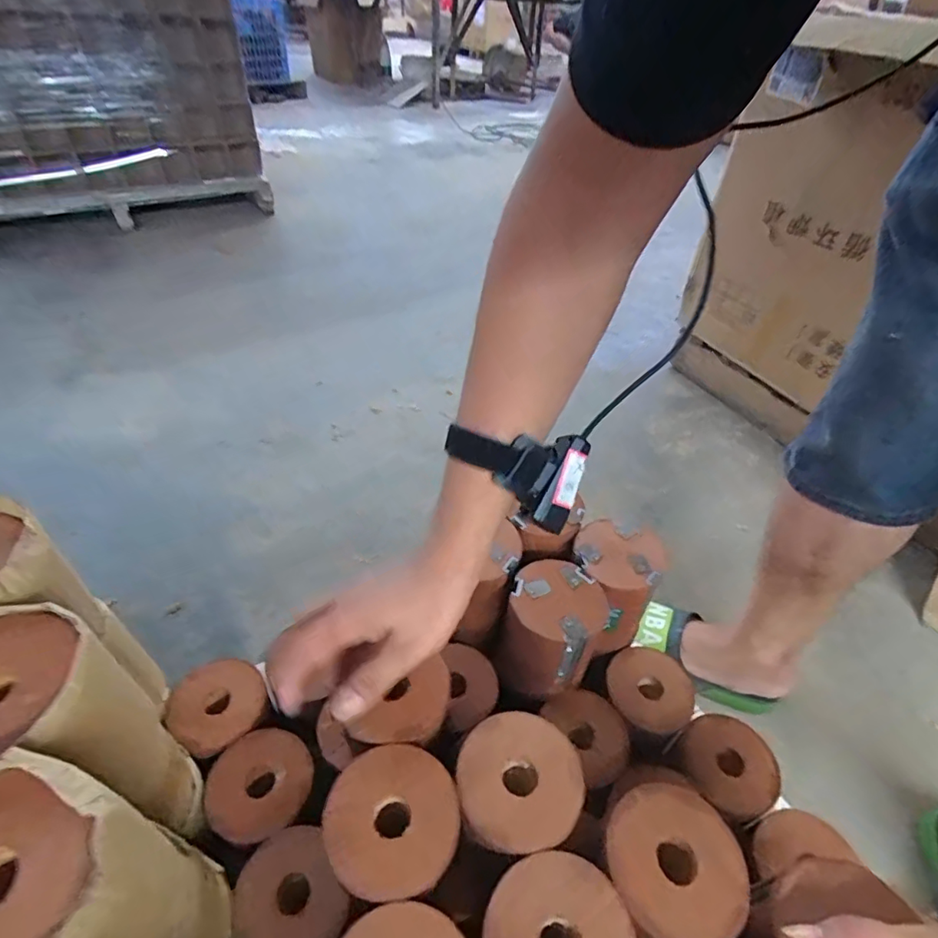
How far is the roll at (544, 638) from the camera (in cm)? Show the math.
Endpoints: (572, 563), (529, 699)
Actual span ≈ 12.5 cm
Span in the image = sqrt((572 - 529)^2 + (699 - 563)^2) = 143 px
Focal length ≈ 540 px
Distance from the camera = focal length * actual span / span in the image = 540 * 12.5 / 143 = 47.2 cm
